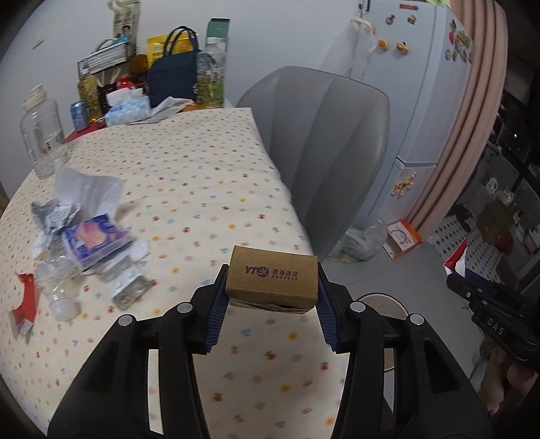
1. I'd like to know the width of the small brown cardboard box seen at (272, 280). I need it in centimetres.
4.4 centimetres
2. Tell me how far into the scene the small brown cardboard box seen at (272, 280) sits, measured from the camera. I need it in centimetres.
9.5 centimetres
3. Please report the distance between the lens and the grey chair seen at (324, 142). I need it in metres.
0.532 metres
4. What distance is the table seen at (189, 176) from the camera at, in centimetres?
29.3 centimetres
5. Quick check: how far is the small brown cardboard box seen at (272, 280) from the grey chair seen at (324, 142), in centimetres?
51.7 centimetres
